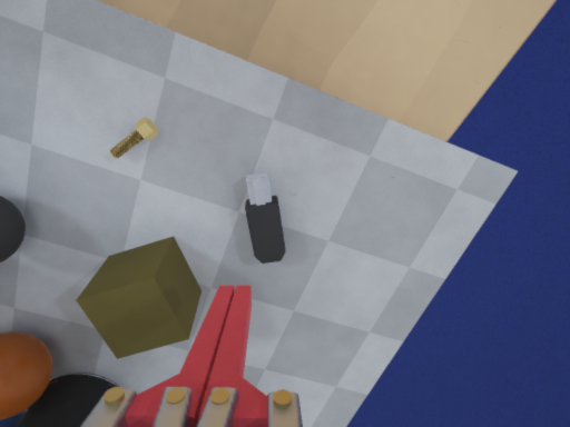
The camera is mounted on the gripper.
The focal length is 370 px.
The z-distance from the camera to the ball seen at column 22, row 371 is 21.4 cm.
Of the spot at column 403, row 391 and the bolt seen at column 136, row 137, the shallower in depth is the bolt seen at column 136, row 137.
Between the spot at column 295, row 285 and the spot at column 32, row 13, the lens is nearest to the spot at column 32, row 13.
Of the spot at column 338, row 83 and the spot at column 290, row 269, nearest the camera position is the spot at column 338, row 83.
In camera coordinates, the plug seen at column 264, row 220 has a depth of 20.2 cm.
